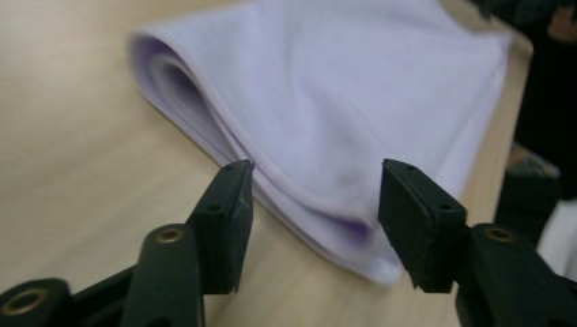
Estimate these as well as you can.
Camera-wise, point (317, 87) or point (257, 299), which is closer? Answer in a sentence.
Point (257, 299) is nearer the lens.
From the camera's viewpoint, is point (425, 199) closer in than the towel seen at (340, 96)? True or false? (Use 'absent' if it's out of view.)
true
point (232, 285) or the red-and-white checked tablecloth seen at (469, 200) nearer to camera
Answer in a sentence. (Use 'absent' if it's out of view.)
absent
